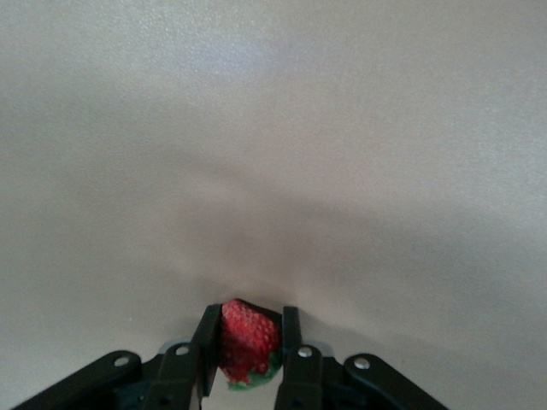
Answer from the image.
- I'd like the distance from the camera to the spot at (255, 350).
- 5.3 in
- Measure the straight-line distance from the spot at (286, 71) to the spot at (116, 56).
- 2.8 in
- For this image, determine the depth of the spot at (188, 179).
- 5.7 in
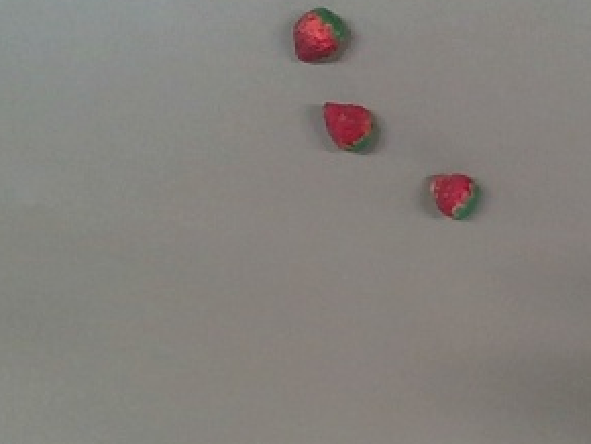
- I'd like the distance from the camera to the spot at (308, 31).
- 21.3 in
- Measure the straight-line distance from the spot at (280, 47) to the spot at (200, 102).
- 2.8 in
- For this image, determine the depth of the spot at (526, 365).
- 23.2 in
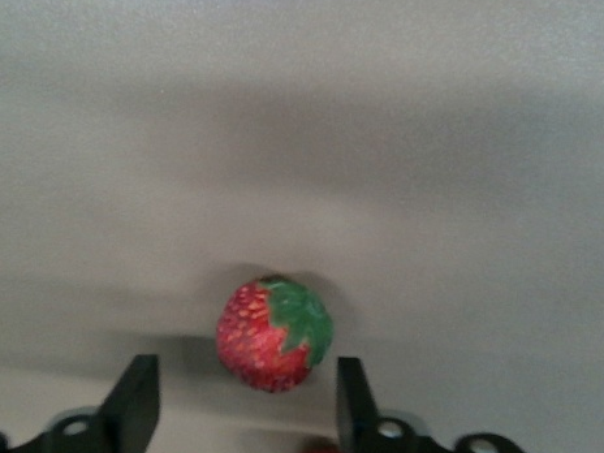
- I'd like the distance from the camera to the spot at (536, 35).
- 5.4 in
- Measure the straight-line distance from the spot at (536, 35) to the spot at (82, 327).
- 6.4 in
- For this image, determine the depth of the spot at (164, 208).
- 6.0 in
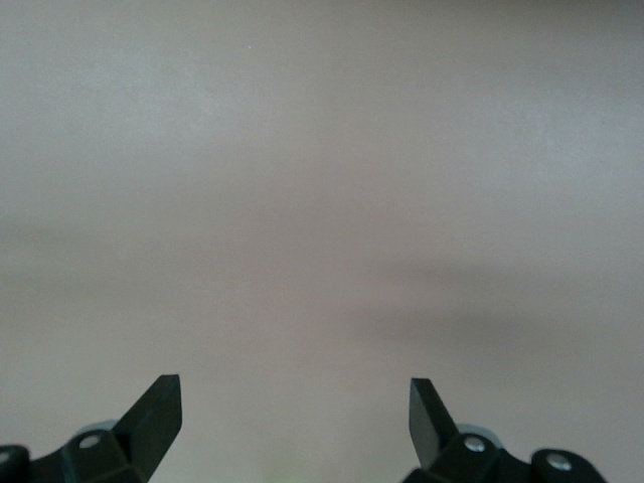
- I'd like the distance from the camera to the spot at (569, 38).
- 20.3 in
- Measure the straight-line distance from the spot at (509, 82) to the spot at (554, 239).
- 9.3 in
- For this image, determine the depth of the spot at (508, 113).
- 21.1 in
